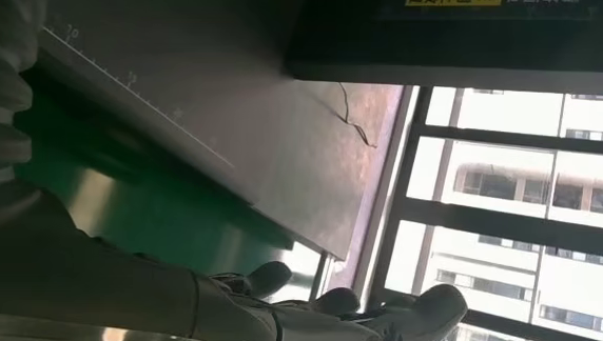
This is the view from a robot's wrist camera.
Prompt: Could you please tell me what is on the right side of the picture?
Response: It is a window with dark frames, looking out on a pale building.

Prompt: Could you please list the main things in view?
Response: Robot fingers, grey panel, green surface, thin cord, window, building

Prompt: Depth estimate for the point at <246, 127>, please. Use metres. Format: JSON
Response: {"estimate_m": 0.422}

Prompt: Which one is more distant from the lens: the spot at pixel <596, 64> or the spot at pixel <348, 67>? Format: JSON
Response: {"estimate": "spot at pixel <348, 67>"}

Prompt: Which one is closer to the lens, the spot at pixel <291, 8> or the spot at pixel <90, 28>, in this image? Format: JSON
Response: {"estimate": "spot at pixel <90, 28>"}

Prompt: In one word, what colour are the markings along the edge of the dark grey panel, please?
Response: White

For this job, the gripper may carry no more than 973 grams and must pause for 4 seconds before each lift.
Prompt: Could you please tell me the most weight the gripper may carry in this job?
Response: The gripper may carry no more than 973 grams.

